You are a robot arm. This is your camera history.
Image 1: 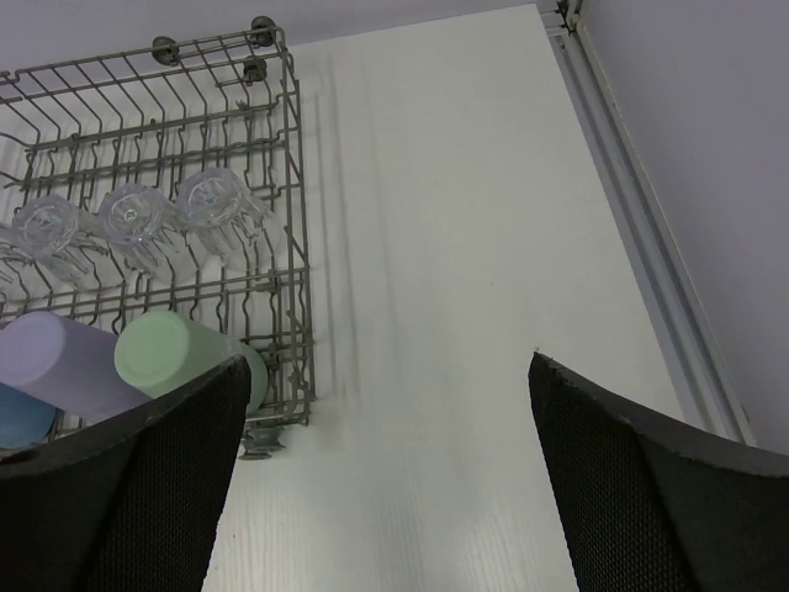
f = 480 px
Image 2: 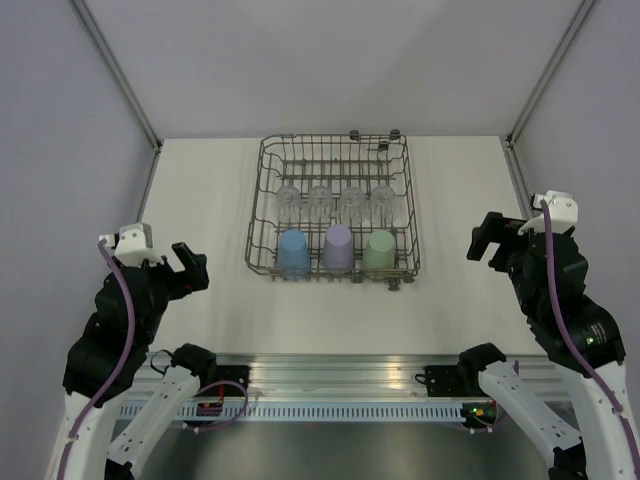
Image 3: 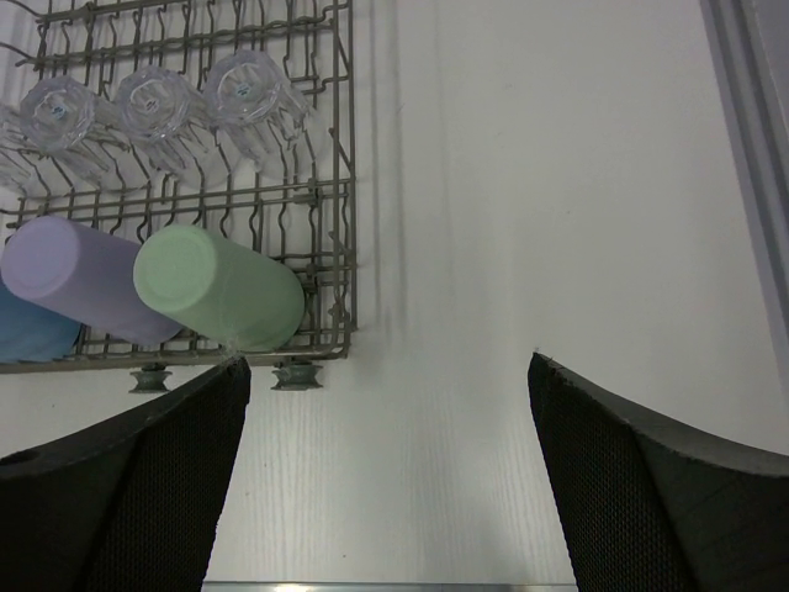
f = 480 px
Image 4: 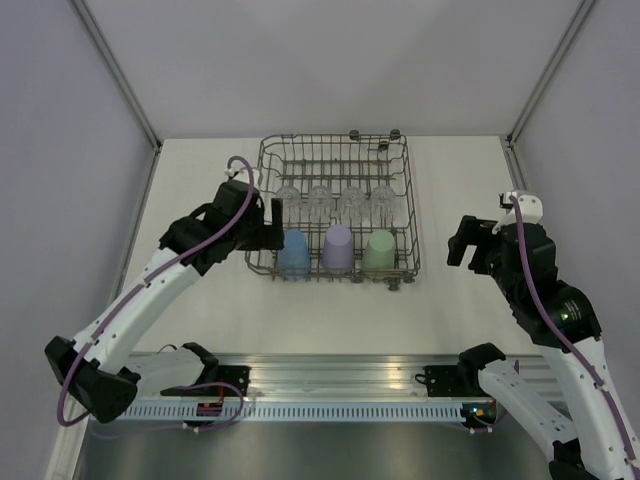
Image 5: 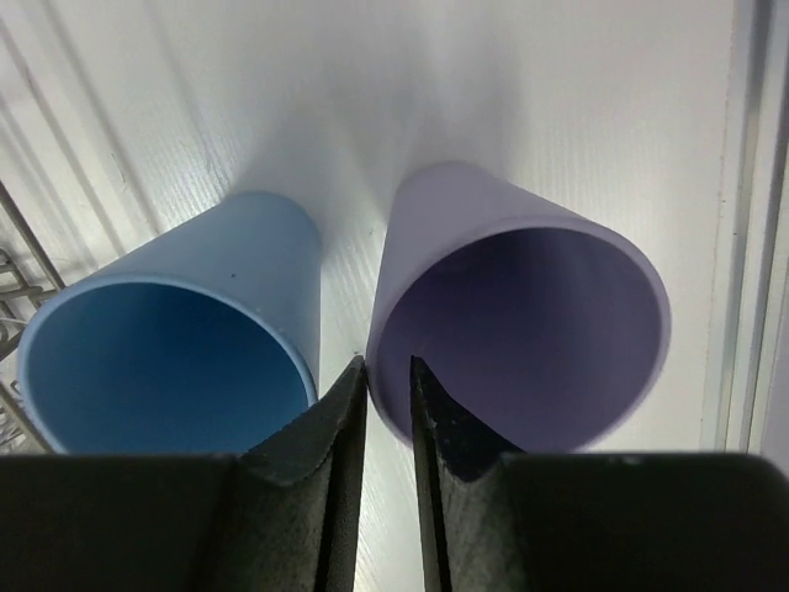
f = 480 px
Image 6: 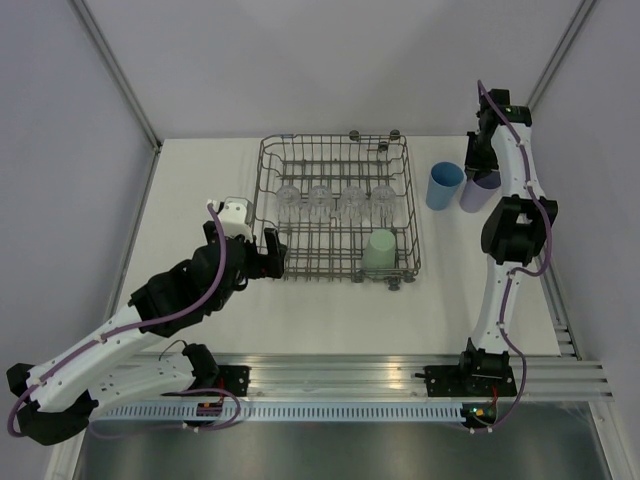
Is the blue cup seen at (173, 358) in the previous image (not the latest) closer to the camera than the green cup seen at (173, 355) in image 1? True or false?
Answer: True.
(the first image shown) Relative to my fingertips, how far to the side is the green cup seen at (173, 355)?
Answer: Left by 156 millimetres.
